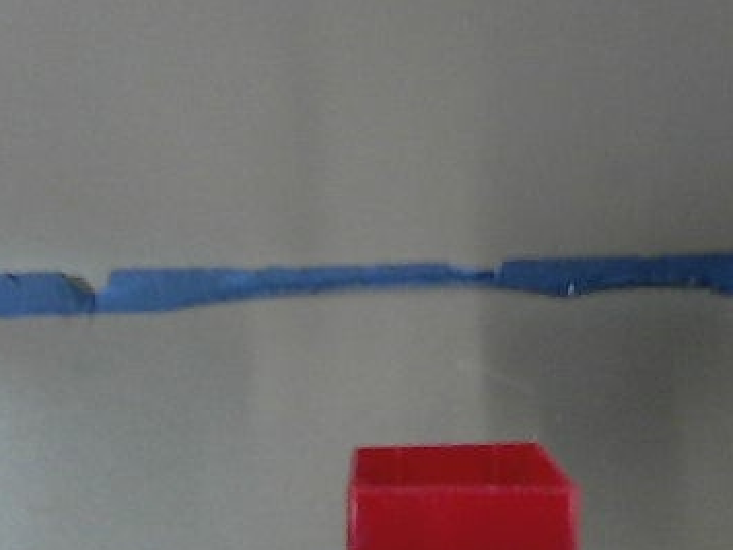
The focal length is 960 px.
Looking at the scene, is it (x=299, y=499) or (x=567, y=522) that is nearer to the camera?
(x=567, y=522)

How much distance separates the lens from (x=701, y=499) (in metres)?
0.220

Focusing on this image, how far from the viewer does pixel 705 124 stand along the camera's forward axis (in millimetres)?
220

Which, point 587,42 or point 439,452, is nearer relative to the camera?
point 439,452

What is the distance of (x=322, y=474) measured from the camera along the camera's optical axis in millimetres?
219

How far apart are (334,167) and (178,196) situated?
0.036m

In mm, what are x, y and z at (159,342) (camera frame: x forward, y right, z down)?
(218, -47, 15)

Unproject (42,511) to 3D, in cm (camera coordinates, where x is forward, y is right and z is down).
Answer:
(21.7, -7.3, 5.4)

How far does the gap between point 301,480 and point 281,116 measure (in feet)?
0.273

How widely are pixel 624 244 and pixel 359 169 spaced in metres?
0.063

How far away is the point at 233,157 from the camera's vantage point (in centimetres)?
21.9

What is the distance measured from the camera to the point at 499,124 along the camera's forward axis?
22.0 centimetres

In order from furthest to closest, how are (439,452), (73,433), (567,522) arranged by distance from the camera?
(73,433) → (439,452) → (567,522)

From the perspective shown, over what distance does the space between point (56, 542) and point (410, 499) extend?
116mm

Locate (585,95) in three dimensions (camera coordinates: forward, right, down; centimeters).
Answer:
(22.0, 5.0, -4.1)

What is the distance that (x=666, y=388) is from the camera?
0.220 meters

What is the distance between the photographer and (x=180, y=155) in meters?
0.218

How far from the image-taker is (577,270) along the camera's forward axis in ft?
0.720

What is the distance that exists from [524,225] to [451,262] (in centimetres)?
1.9

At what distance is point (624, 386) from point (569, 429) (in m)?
0.016

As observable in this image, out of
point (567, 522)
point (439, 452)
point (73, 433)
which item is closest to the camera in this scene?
point (567, 522)

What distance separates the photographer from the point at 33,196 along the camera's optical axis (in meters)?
0.218
